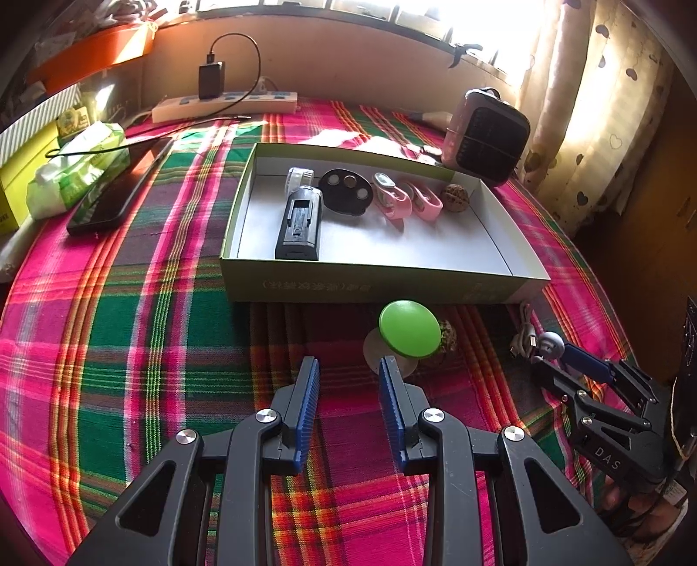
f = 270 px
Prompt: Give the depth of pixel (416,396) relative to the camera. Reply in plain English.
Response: The depth of pixel (416,396) is 3.6 in.

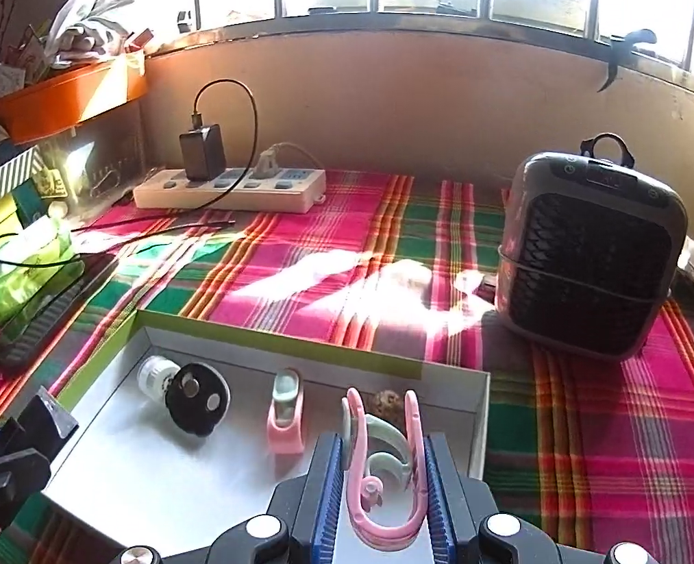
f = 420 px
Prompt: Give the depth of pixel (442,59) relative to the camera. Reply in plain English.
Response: The depth of pixel (442,59) is 18.9 in.

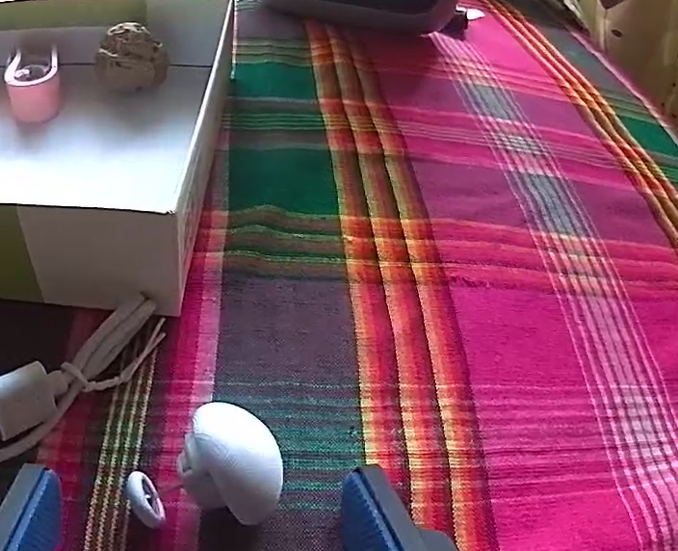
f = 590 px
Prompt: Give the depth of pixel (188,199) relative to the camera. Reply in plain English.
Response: The depth of pixel (188,199) is 5.6 in.

